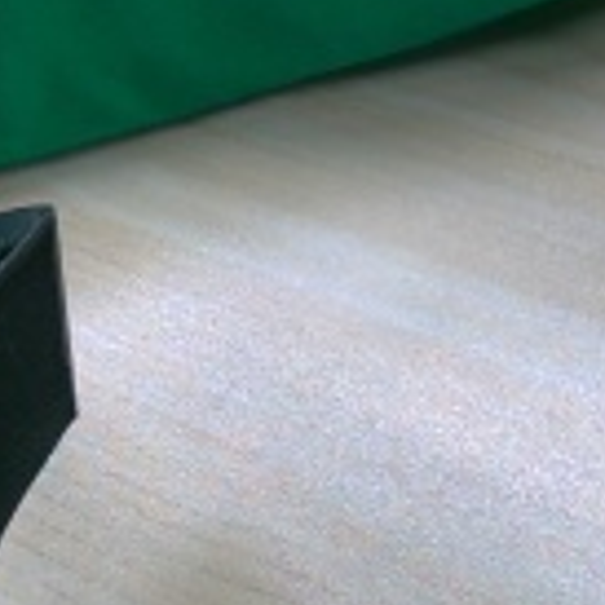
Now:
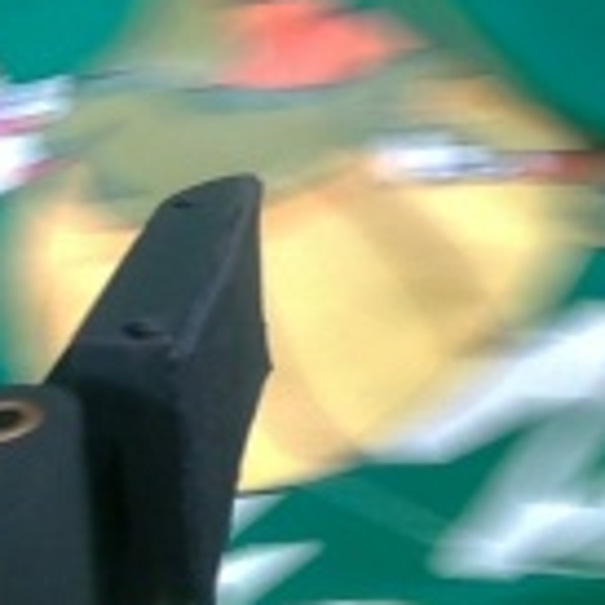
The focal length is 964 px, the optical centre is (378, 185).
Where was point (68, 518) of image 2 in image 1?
on the gripper
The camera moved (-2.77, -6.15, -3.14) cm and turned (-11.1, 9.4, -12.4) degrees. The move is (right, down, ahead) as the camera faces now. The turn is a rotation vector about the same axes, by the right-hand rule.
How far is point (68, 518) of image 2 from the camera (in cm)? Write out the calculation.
In image 1: it moves with the camera, so can't triangulate
Depth ~ 5.6 cm
